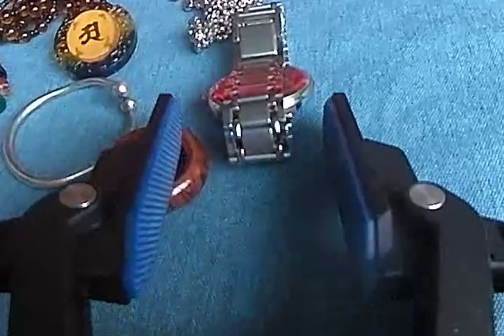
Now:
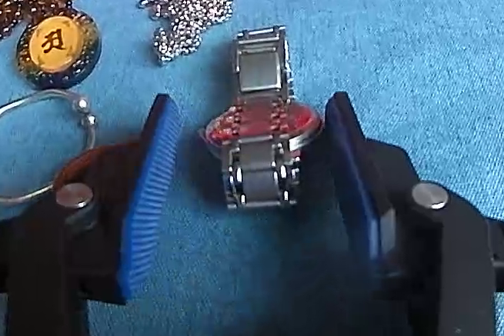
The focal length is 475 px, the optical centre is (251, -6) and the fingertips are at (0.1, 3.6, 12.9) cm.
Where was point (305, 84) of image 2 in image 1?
[335, 63]
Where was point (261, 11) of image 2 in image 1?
out of view
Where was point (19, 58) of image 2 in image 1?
[57, 50]
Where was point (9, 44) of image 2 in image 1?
[46, 38]
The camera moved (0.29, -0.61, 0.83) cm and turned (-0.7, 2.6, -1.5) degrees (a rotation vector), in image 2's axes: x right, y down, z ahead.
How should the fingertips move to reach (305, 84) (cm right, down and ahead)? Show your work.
Match in image 1: (335, 63)
Lens distortion: small
Without the rotation = (335, 63) rotated by (0.7, -2.6, 1.5) degrees = (311, 59)
Shift in y = 59 - 84 = -25 px
Pixels from centre = 59 - (-6) = 65 px
Depth = (focal length * move down - pixels from centre * move ahead) / shift = (475 * (-0.61) - 65 * 0.83) / (-25) = (-289.75 - 53.95) / (-25) = -343.7 / (-25) = 13.7 cm
Right of the camera = (x - centre x) * depth / focal length = (305 - 251) * 13.7 / 475 = 1.6 cm
Down from the camera = (y - centre y) * depth / focal length = (84 - (-6)) * 13.7 / 475 = 2.6 cm
Offset = (right, down, depth) - fingertips = (1.6, 2.6, 13.7) - (0.1, 3.6, 12.9) = (1.5, -1.0, 0.8) cm
Between the fingers? maybe
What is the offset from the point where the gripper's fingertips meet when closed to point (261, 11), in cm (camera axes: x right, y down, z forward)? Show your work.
Match in image 1: out of view, so can't triangulate
Depth by eye ≈ 17.4 cm
Right of the camera = (x - centre x) * depth / focal length = (261 - 251) * 17.4 / 475 = 0.4 cm
Down from the camera = (y - centre y) * depth / focal length = (11 - (-6)) * 17.4 / 475 = 0.6 cm
Offset = (right, down, depth) - fingertips = (0.4, 0.6, 17.4) - (0.1, 3.6, 12.9) = (0.3, -3.0, 4.5) cm
Between the fingers? no
